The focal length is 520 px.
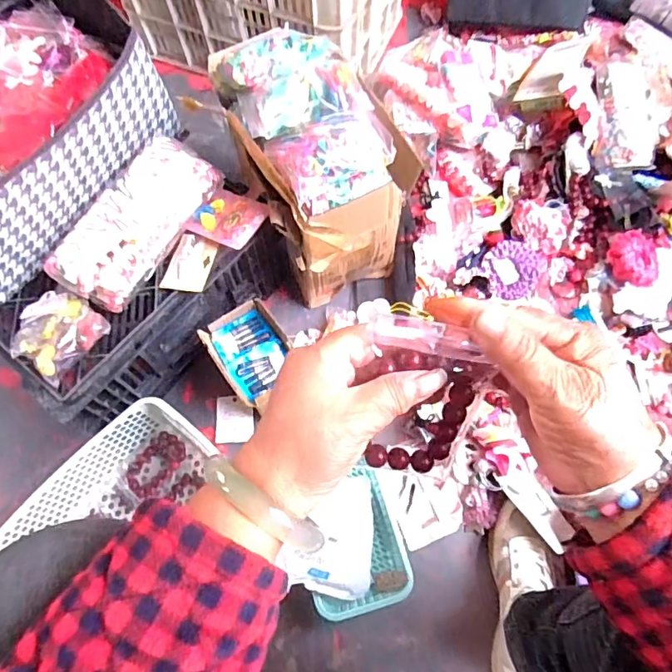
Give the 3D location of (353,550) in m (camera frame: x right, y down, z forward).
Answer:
(0.024, 0.286, 0.685)

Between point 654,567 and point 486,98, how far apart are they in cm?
88.7

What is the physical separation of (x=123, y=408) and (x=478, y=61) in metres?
0.85

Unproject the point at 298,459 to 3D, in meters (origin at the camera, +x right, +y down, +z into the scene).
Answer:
(-0.018, 0.060, 0.249)

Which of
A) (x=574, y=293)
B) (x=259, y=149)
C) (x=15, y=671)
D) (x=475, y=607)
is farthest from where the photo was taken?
(x=574, y=293)

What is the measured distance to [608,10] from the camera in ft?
3.61

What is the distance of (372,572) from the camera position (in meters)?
0.70

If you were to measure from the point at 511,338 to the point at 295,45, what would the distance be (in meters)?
0.57

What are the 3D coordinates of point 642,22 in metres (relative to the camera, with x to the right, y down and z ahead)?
(0.629, -0.644, 1.058)

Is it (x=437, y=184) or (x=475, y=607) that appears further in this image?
(x=437, y=184)

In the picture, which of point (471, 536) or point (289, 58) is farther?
point (471, 536)

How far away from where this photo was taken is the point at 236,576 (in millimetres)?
235

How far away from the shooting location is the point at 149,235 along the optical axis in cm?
63.4

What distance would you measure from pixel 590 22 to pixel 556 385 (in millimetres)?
1185

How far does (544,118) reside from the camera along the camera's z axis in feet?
3.14

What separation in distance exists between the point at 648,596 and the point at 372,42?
1.06 meters

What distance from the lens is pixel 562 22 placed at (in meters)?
1.05

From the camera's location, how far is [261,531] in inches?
9.80

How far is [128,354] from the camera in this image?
2.148 feet

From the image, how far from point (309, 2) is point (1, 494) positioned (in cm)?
89.2

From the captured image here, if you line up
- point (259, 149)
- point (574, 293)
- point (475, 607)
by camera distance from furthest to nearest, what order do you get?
1. point (574, 293)
2. point (475, 607)
3. point (259, 149)

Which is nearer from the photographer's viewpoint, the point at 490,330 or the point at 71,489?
the point at 490,330

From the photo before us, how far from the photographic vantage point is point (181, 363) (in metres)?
0.79
